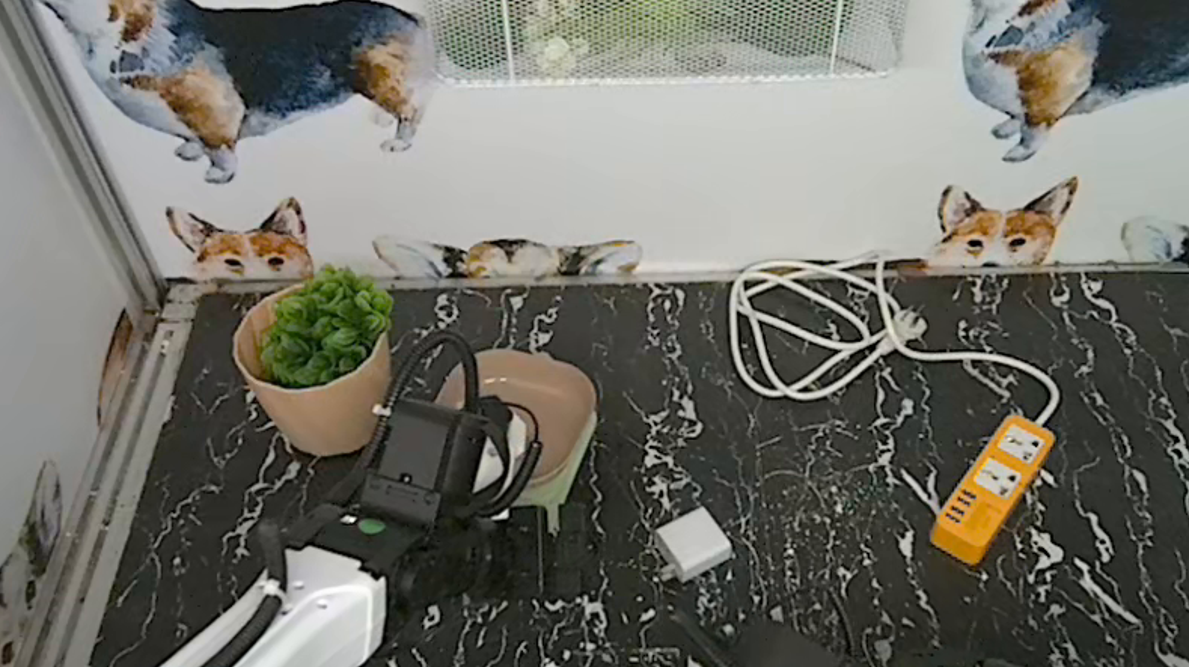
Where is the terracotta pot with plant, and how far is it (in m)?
(315, 354), 1.021 m
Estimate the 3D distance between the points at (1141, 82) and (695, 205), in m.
0.460
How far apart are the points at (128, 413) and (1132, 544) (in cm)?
100.1
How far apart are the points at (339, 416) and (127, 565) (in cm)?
23.5
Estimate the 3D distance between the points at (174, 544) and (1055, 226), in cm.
97.3
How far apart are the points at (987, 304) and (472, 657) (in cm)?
66.7
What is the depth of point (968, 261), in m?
1.286
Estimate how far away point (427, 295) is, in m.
1.246
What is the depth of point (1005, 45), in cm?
107.1
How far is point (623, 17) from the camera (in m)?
0.885
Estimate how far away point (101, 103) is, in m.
1.090
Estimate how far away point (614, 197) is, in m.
1.218
